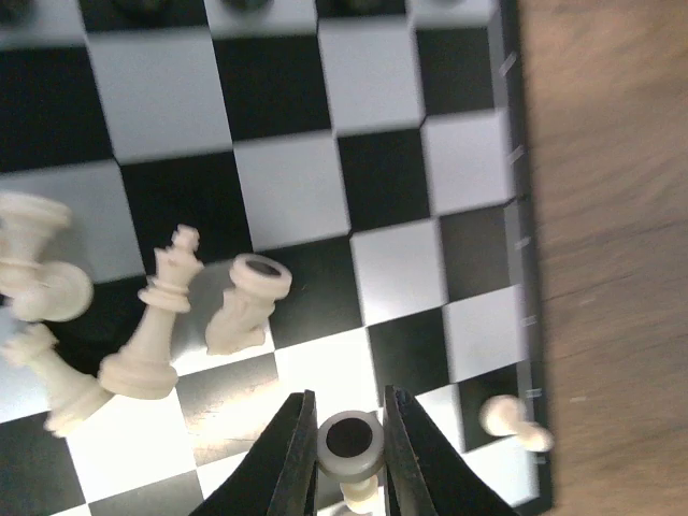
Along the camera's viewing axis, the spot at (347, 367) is 14.5 centimeters out.
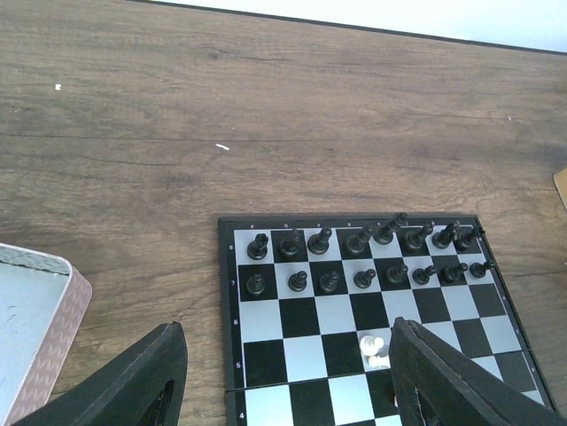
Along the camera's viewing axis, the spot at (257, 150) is 38.0 centimeters out.
